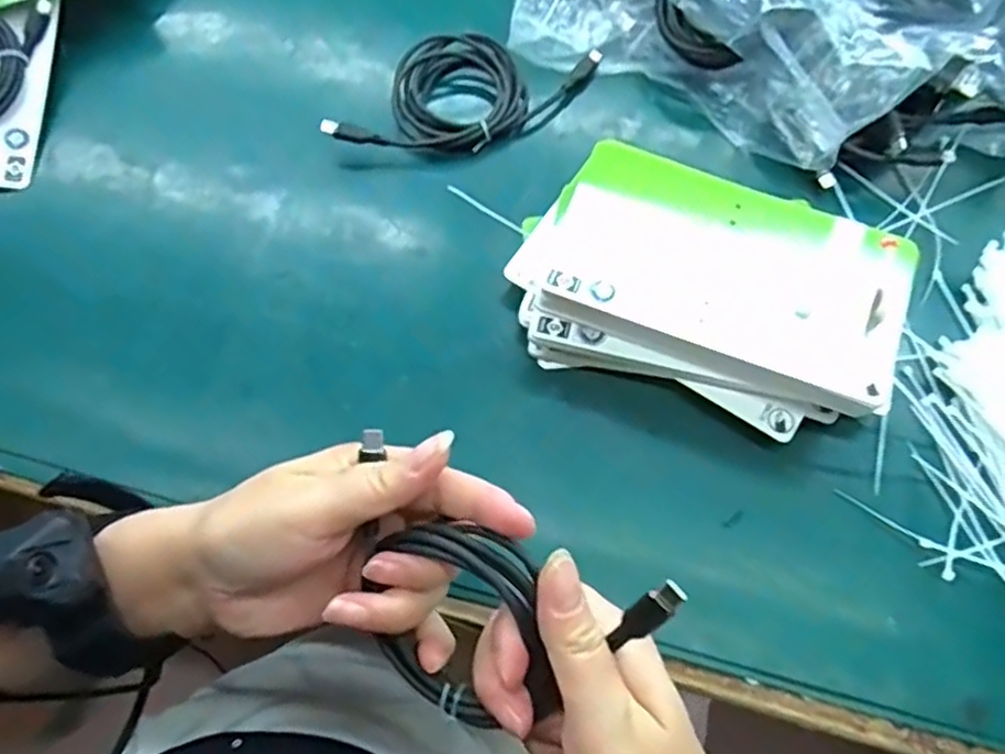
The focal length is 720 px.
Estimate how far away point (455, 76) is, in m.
0.46
